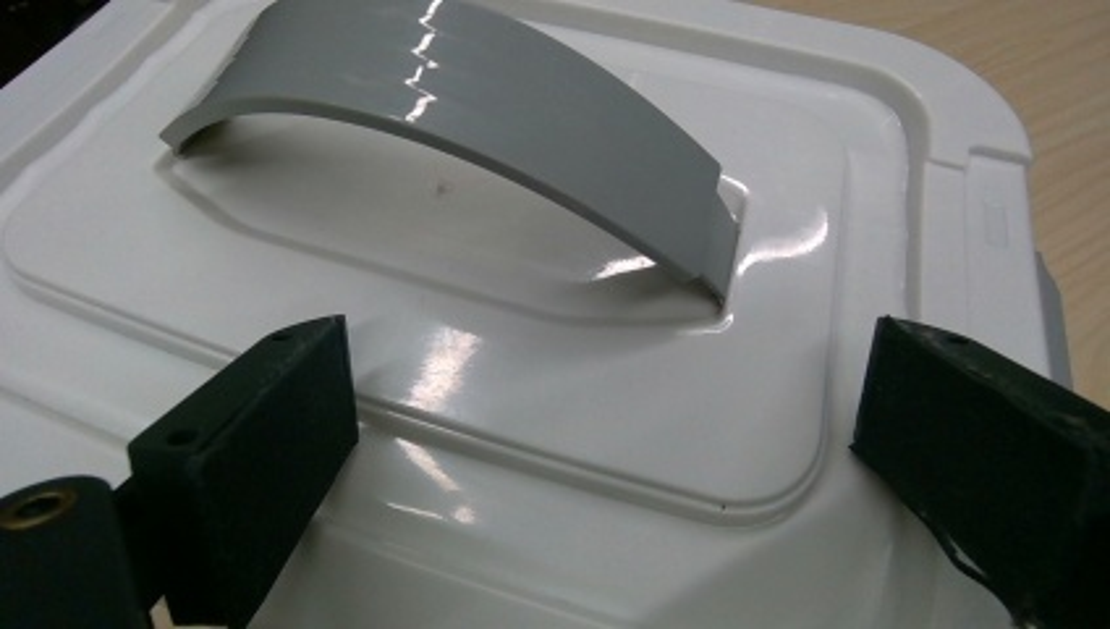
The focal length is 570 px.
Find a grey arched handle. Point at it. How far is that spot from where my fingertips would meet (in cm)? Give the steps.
Where the fingertips would meet: at (603, 352), depth ≈ 11.4 cm
Grey arched handle: at (433, 72), depth ≈ 9.3 cm
Forward = object depth - fingertip depth = 9.3 - 11.4 = -2.1 cm
Right of the fingertips ≈ -3.0 cm
Down from the fingertips ≈ -4.7 cm
Distance = √(forward² + right² + down²) = √((-2.1)² + (-3.0)² + (-4.7)²) = 6.0 cm
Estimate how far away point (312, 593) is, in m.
0.091
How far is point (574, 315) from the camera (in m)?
0.129
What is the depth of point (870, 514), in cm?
9.6
